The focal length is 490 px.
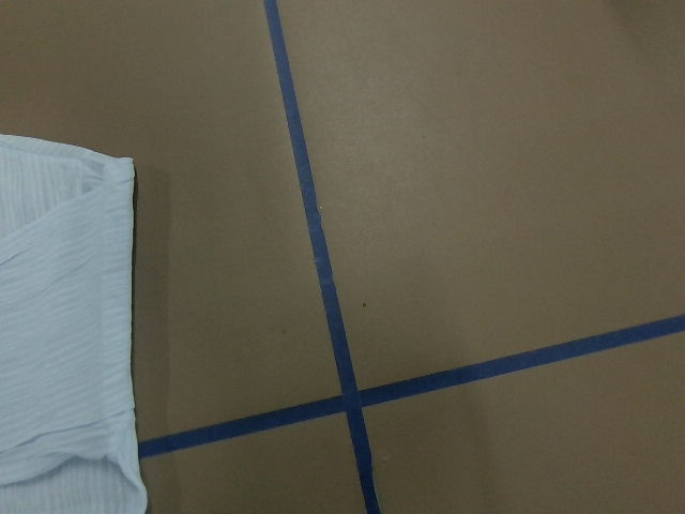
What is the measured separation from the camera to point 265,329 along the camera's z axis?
0.32m

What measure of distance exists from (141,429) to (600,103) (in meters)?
0.39

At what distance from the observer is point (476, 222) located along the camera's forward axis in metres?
0.34

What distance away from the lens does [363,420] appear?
0.999 feet

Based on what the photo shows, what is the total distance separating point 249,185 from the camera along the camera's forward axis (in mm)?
353

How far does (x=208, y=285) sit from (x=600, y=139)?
29.4 cm

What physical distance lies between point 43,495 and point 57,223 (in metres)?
0.17

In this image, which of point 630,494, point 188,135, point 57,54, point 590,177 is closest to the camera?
point 630,494

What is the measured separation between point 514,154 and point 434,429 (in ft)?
0.64

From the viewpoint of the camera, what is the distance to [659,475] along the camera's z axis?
0.951 ft

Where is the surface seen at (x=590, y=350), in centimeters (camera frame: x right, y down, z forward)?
(15.5, 6.0, 31.1)

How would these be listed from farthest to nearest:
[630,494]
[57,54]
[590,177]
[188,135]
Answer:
[57,54] → [188,135] → [590,177] → [630,494]

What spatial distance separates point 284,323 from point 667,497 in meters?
0.25

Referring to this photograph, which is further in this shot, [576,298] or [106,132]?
[106,132]

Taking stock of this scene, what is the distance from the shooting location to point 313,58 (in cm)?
38.3

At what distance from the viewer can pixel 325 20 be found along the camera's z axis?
392mm

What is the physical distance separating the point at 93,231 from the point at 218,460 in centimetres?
17.5

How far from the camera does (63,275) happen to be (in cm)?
33.3

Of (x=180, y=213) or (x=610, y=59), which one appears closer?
(x=180, y=213)

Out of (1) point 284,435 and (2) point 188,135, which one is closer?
(1) point 284,435

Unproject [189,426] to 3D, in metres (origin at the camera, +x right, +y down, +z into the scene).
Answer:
(-0.095, 0.106, 0.307)

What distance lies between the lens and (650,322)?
31.5 centimetres

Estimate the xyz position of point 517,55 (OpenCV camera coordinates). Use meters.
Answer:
(0.132, -0.152, 0.376)
